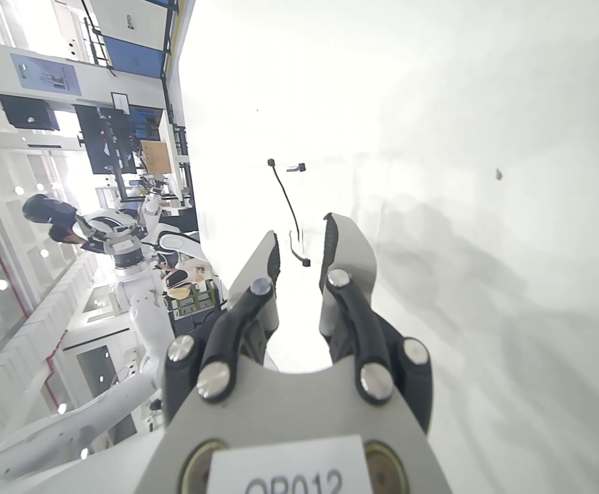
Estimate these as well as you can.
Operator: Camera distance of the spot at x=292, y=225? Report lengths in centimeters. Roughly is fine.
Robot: Around 23 cm.
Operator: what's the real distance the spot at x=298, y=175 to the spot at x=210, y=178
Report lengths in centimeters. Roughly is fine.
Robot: Around 37 cm.
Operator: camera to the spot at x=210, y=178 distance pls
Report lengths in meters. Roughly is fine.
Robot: Around 0.49 m.
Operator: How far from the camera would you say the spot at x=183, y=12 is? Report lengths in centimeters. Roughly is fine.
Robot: Around 231 cm.
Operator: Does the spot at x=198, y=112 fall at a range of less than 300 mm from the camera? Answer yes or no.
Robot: No.
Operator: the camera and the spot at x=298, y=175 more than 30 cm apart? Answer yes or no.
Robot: No.
